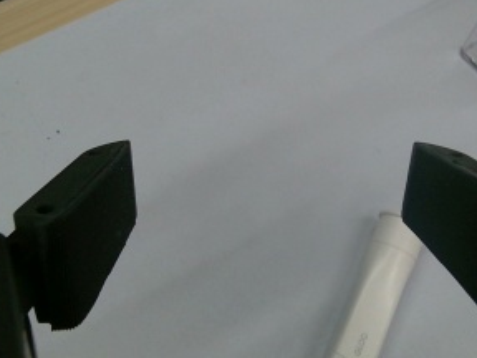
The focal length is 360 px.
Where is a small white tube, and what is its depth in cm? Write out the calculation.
Position in the image: (395, 246)
Opposite edges: (358, 284), (398, 298)
Apparent span = √((398 − 358)² + (298 − 284)²) = 42 px
True span ≈ 2.1 cm
Distance = focal length × true span / apparent span = 360 × 2.1 / 42 = 18.0 cm
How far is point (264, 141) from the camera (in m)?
0.241
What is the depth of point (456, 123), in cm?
23.3
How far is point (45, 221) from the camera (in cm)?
6.5
